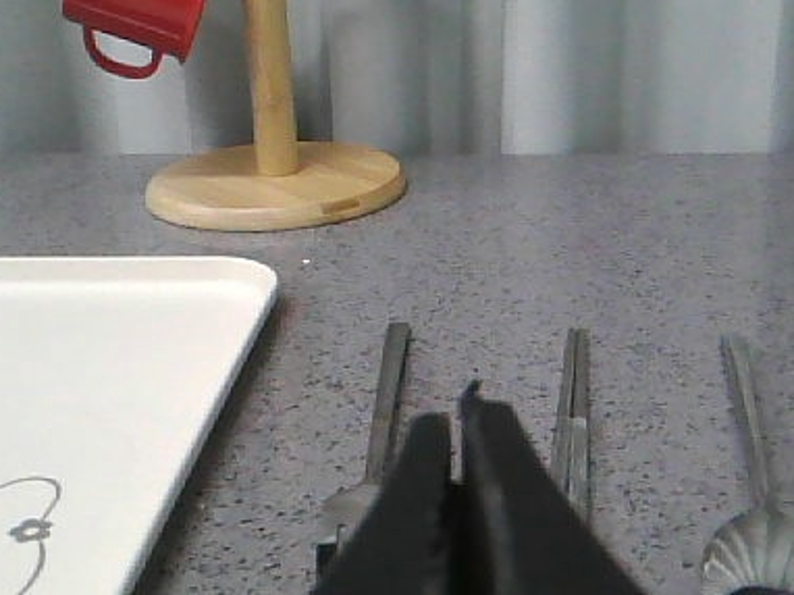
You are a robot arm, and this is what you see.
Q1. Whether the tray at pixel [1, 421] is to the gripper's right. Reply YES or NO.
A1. NO

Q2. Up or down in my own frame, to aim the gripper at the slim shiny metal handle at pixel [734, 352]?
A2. Down

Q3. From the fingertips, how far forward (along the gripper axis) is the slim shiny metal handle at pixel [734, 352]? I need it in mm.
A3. 250 mm

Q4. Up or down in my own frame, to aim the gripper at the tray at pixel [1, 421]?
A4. Down

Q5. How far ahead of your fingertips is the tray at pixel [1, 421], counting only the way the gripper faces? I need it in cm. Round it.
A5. 21 cm

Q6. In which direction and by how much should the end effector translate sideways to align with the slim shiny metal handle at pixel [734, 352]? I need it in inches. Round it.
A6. Right 4 in

